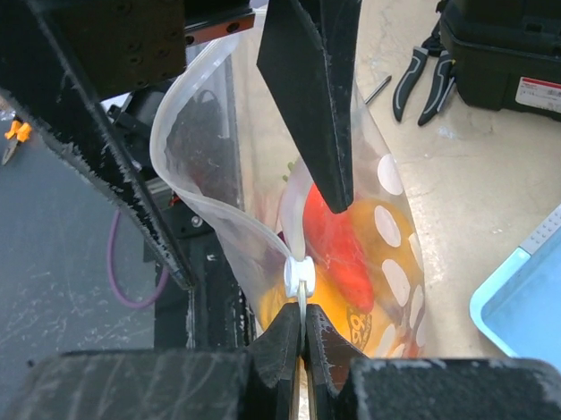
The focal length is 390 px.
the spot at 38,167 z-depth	26 in
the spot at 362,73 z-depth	19 in
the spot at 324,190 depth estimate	6 in
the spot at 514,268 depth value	10 in
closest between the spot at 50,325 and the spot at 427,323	The spot at 427,323
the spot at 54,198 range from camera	24 in
